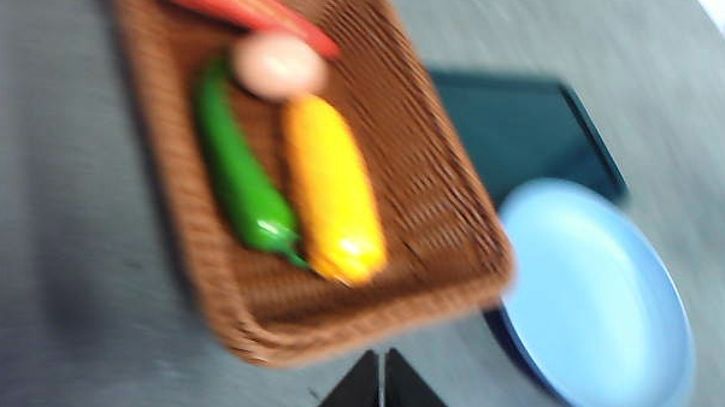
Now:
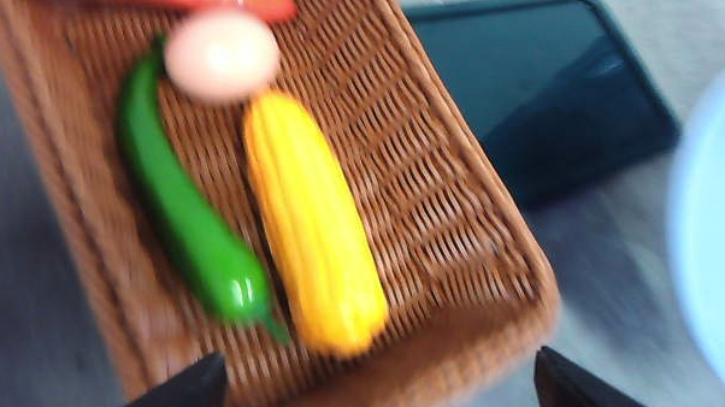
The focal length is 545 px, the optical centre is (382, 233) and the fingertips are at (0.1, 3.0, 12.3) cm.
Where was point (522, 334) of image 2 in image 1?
[484, 286]
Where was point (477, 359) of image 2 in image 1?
[448, 298]
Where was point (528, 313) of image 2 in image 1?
[491, 275]
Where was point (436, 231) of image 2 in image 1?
[427, 221]
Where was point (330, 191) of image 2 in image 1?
[348, 167]
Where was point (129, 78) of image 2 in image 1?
[205, 71]
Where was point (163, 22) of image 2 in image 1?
[231, 38]
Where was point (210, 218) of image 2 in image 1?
[256, 171]
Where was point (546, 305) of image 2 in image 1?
[506, 272]
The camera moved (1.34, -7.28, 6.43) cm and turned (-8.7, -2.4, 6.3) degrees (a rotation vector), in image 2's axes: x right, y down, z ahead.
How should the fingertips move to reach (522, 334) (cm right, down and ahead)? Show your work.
In image 1: (484, 286)
Lens distortion: small
Without the rotation = (484, 286) rotated by (8.7, 2.4, -6.3) degrees = (508, 190)
Shift in y = 190 - 334 = -144 px
Pixels from centre = 190 - 233 = -43 px
Depth = (focal length * move down - pixels from centre * move ahead) / shift = (545 * (-7.28) - (-43) * 6.43) / (-144) = (-3967.6 - (-276.49)) / (-144) = -3691.11 / (-144) = 25.6 cm
Right of the camera = (x - centre x) * depth / focal length = (522 - 382) * 25.6 / 545 = 6.6 cm
Down from the camera = (y - centre y) * depth / focal length = (334 - 233) * 25.6 / 545 = 4.7 cm
From the fingertips = (right, down, depth) - fingertips = (6.6, 4.7, 25.6) - (0.1, 3.0, 12.3) = (6.5, 1.7, 13.3) cm
Would closing now pinch that exact spot? no
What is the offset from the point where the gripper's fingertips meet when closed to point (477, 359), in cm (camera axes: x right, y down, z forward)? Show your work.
In image 1: (448, 298)
Lens distortion: small
Without the rotation = (448, 298) rotated by (8.7, 2.4, -6.3) degrees = (473, 206)
Shift in y = 206 - 359 = -153 px
Pixels from centre = 206 - 233 = -27 px
Depth = (focal length * move down - pixels from centre * move ahead) / shift = (545 * (-7.28) - (-27) * 6.43) / (-153) = (-3967.6 - (-173.61)) / (-153) = -3793.99 / (-153) = 24.8 cm
Right of the camera = (x - centre x) * depth / focal length = (477 - 382) * 24.8 / 545 = 4.3 cm
Down from the camera = (y - centre y) * depth / focal length = (359 - 233) * 24.8 / 545 = 5.7 cm
From the fingertips = (right, down, depth) - fingertips = (4.3, 5.7, 24.8) - (0.1, 3.0, 12.3) = (4.2, 2.7, 12.5) cm
Would closing now pinch that exact spot? no
